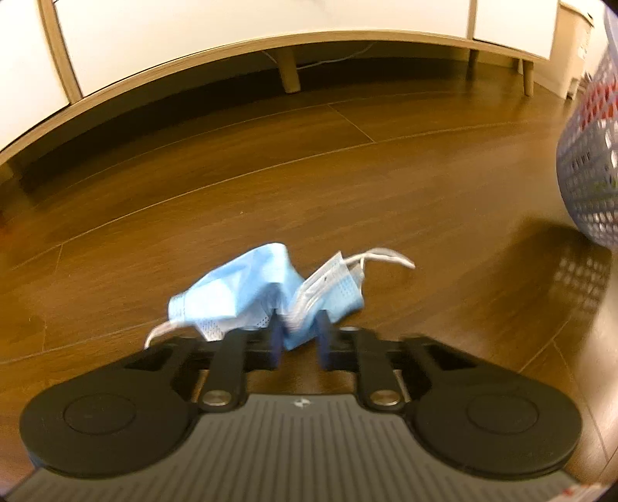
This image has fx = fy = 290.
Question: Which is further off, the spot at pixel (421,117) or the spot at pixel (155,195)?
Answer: The spot at pixel (421,117).

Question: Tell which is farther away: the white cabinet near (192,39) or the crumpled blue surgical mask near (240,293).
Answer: The white cabinet.

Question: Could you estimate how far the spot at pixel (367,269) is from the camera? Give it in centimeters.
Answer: About 21.8 cm.

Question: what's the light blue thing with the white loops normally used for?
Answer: covering the nose and mouth

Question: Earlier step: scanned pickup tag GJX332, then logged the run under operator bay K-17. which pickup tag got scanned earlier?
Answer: The scanned pickup tag was GJX332.

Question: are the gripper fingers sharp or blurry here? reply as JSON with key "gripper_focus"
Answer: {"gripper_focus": "blurry"}

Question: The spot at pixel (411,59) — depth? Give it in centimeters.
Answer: About 65.2 cm.

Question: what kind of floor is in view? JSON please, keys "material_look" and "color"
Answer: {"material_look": "wood planks", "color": "brown"}

